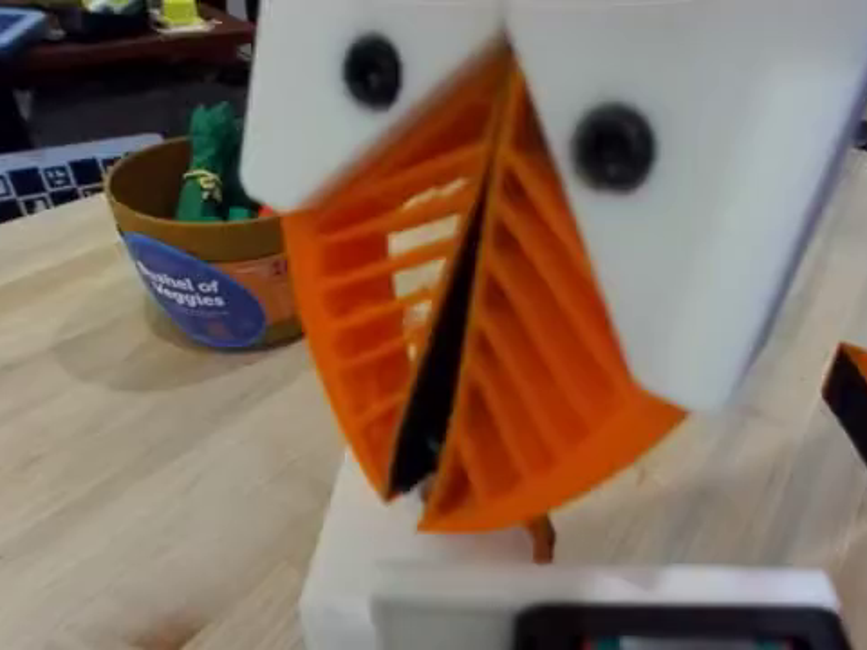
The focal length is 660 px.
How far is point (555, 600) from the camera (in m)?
0.083
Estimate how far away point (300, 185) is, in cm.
12.7
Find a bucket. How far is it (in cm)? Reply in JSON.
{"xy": [199, 262], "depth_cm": 37.2}
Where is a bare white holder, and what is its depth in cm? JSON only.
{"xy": [497, 587], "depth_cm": 8.7}
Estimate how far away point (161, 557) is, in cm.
30.5
